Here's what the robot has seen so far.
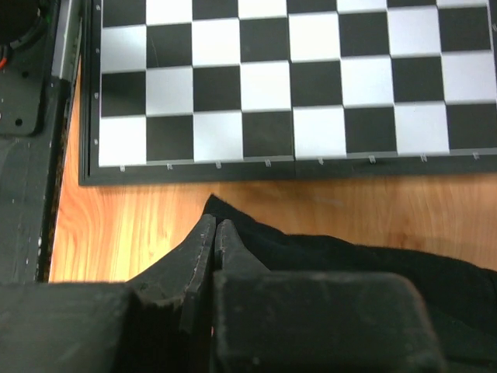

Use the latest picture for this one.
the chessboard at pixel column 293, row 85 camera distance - 24.2 centimeters
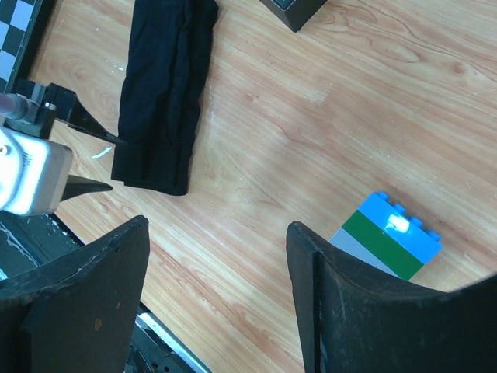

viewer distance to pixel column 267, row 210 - 33.4 centimeters
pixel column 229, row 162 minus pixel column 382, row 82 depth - 4.8 centimeters
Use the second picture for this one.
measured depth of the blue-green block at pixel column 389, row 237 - 26.7 centimeters
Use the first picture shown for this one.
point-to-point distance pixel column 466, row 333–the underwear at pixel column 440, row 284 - 3.8 centimeters
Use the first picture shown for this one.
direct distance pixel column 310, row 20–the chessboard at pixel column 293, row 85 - 5.1 centimeters
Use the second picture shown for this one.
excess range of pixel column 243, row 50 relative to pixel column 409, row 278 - 8.4 centimeters
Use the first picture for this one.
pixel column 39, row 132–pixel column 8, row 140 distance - 2.8 centimeters
